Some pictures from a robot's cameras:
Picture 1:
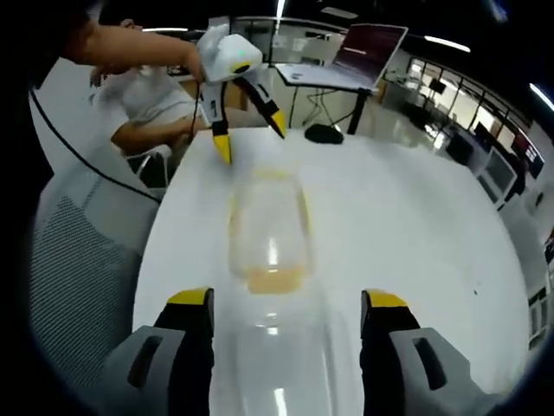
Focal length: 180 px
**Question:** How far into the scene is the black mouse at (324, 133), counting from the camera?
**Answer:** 40.9 centimetres

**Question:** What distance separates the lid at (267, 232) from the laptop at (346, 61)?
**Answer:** 64.7 centimetres

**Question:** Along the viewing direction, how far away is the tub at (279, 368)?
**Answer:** 13.9 centimetres

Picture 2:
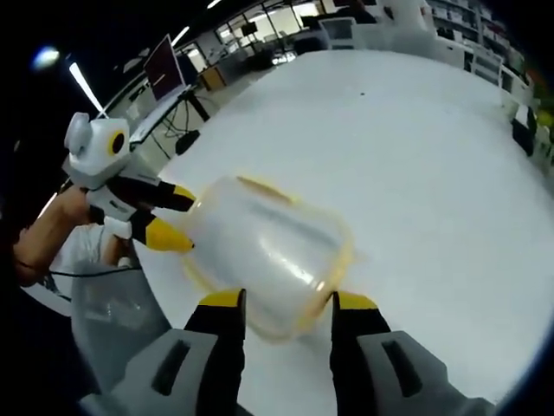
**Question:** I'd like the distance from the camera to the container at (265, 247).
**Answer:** 21.9 centimetres

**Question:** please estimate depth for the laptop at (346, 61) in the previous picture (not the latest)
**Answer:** 46.0 centimetres

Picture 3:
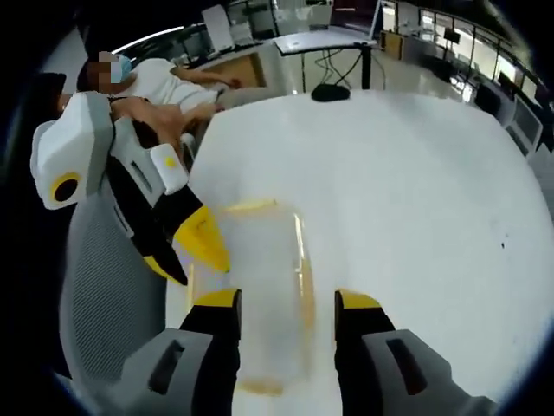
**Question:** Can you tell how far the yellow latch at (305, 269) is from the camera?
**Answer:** 20.7 centimetres

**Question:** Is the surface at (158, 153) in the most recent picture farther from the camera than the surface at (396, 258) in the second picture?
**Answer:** no

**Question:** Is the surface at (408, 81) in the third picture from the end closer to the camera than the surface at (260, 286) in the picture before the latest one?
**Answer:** no

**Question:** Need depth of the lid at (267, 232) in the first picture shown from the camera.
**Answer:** 24.6 centimetres

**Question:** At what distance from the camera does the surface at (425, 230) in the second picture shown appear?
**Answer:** 16.0 centimetres

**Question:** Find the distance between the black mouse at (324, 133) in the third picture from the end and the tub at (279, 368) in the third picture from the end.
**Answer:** 45.6 centimetres

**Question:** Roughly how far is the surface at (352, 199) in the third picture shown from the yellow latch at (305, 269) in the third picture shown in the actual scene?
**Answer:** 11.4 centimetres

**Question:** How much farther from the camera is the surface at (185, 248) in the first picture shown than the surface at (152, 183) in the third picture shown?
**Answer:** 12.9 centimetres

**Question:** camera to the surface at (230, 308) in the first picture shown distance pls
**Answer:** 17.8 centimetres

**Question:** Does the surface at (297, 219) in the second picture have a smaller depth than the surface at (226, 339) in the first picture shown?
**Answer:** no

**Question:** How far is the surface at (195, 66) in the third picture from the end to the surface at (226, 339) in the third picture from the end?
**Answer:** 36.0 centimetres

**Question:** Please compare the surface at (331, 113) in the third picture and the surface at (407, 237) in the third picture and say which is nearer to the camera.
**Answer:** the surface at (407, 237) in the third picture

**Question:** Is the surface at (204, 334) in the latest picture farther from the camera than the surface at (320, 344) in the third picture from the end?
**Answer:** no

